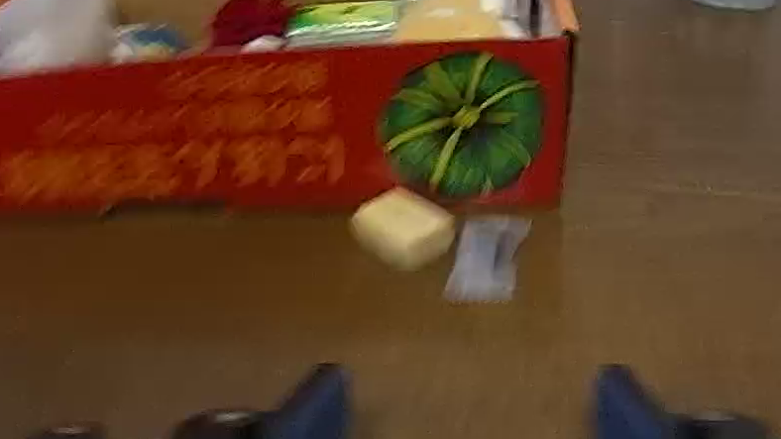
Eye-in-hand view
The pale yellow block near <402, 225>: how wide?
1.4 inches
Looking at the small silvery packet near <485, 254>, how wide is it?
0.9 inches
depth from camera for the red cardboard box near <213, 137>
10.3 inches
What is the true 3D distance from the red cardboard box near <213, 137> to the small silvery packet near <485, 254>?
4.3 inches
